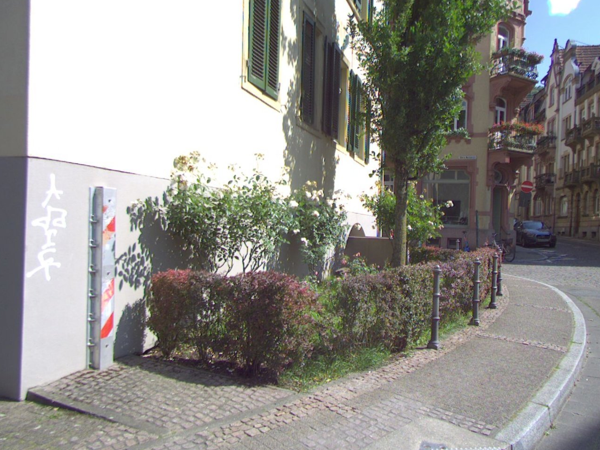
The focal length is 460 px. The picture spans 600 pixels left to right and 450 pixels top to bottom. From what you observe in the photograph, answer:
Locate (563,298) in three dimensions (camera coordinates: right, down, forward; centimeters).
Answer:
(513, 137, 901)

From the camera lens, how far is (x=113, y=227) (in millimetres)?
4049

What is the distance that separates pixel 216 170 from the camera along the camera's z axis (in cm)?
568

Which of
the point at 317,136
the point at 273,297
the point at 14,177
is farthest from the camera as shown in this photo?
the point at 317,136

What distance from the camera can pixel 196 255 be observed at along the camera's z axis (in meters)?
5.12

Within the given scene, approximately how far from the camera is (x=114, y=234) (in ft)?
13.5

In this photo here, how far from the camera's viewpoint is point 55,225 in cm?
359

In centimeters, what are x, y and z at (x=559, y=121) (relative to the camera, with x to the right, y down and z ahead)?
(2446, -946, 4416)

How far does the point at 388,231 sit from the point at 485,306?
3.59 meters

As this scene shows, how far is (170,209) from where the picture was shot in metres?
4.74

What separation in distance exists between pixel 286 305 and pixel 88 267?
3375 millimetres

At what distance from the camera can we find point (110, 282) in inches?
162

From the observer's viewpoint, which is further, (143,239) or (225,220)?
(225,220)

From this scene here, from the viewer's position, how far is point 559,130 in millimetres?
43831

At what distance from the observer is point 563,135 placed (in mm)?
42991

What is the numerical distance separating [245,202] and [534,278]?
1028cm

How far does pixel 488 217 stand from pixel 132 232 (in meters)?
21.1

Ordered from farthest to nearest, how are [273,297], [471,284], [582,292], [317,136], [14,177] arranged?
[582,292] > [317,136] > [273,297] > [471,284] > [14,177]

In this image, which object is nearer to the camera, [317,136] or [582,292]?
[317,136]

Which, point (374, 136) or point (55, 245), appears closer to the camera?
point (55, 245)

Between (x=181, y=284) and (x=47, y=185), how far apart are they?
133 centimetres

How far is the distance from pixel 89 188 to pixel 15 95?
2.75ft

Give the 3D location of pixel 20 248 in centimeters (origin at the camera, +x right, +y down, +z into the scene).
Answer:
(-204, 17, 338)
